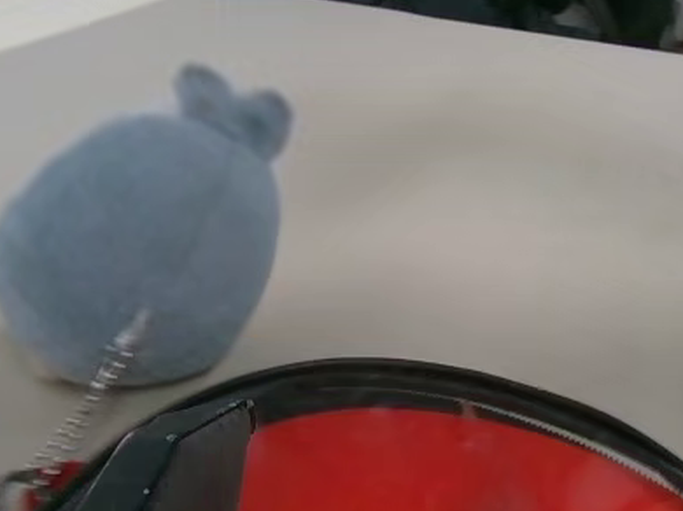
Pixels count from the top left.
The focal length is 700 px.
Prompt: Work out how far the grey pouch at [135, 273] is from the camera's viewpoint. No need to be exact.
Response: 20 cm

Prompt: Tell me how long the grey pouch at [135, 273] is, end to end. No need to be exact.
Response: 10 cm

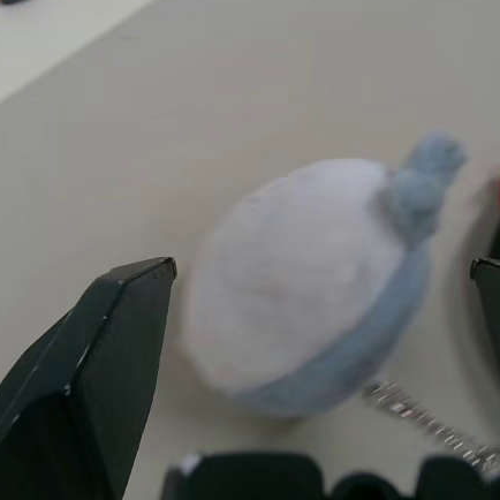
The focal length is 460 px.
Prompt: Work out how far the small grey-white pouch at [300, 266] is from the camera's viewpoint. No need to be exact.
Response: 13 cm

